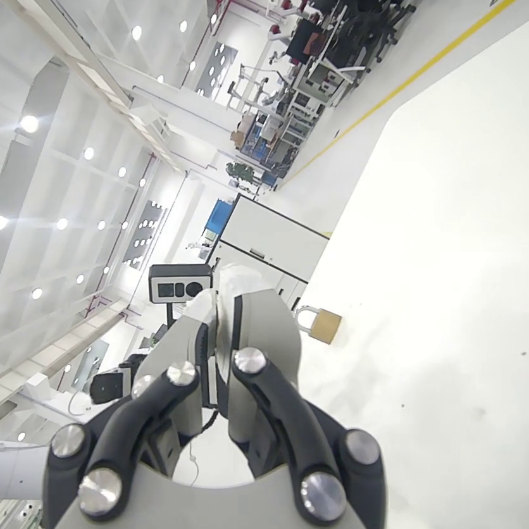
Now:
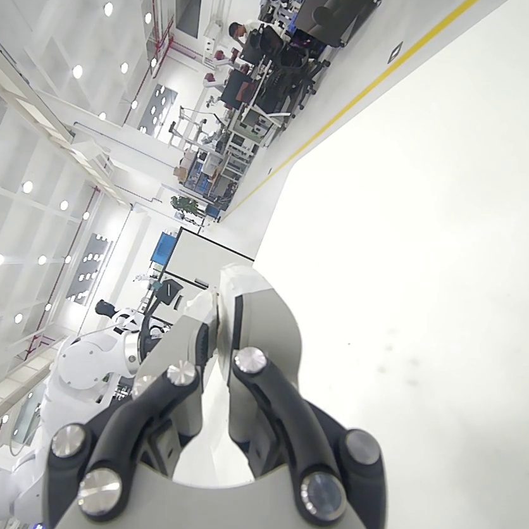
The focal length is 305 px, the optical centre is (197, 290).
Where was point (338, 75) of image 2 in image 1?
[425, 22]
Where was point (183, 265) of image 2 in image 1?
[239, 234]
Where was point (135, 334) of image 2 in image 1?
hidden
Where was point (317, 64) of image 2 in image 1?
[400, 10]
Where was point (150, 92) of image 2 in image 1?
[209, 51]
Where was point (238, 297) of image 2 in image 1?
moved
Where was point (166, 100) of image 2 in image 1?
[225, 59]
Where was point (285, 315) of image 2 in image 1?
moved
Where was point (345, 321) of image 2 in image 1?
[506, 315]
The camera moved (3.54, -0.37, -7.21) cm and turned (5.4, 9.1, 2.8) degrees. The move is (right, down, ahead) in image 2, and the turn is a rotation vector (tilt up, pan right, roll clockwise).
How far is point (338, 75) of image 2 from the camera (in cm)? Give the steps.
Same point in image 1: (425, 22)
Lens distortion: too large to triangulate
Depth by eye ~ 302.2 cm
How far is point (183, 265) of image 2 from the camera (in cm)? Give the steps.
Same point in image 1: (239, 234)
Lens distortion: small
Without the rotation = (239, 234) rotated by (-5.4, -9.1, -2.8) degrees = (188, 263)
Shift in x = 188 - 183 = 5 px, too small to triangulate
Depth by eye ~ 267.0 cm
